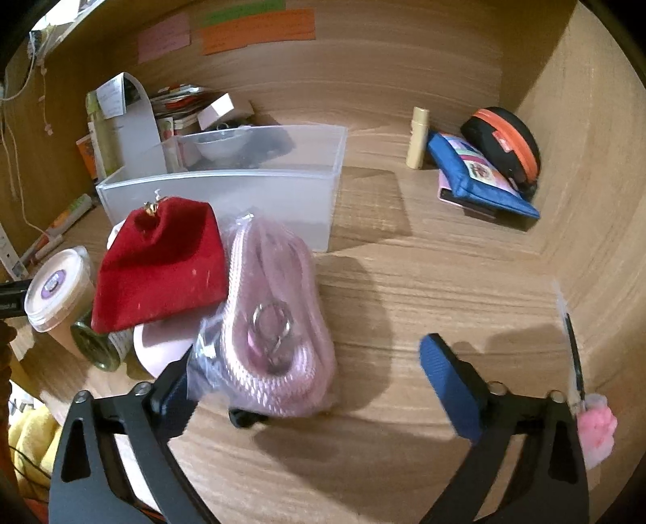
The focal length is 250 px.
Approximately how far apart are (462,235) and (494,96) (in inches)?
11.48

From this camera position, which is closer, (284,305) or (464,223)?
(284,305)

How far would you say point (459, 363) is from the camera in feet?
0.259

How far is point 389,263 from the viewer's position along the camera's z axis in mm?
201

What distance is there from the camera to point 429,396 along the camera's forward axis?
121 millimetres

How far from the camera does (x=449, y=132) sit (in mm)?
336

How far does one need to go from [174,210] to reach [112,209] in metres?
0.185

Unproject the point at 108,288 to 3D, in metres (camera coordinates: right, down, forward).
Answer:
(-0.103, 0.010, 0.089)

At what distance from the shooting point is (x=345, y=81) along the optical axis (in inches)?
12.54

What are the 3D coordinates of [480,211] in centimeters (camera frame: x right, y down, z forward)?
(20.7, -7.4, 26.6)

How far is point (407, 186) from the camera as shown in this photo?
311mm

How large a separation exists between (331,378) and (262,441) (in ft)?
0.169

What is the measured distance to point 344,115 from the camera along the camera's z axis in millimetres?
362

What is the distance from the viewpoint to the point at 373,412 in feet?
0.384

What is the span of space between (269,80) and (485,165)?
0.361m

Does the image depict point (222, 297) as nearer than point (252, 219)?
Yes
